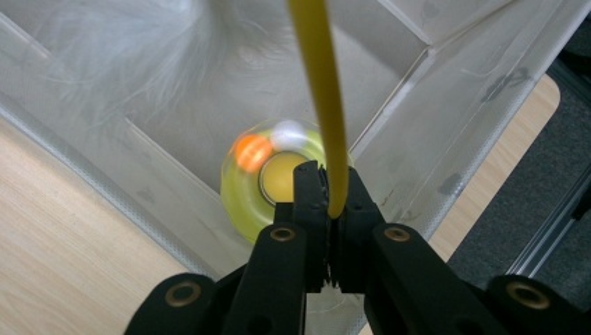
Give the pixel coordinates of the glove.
not visible

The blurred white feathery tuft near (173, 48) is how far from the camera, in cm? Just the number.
30.7

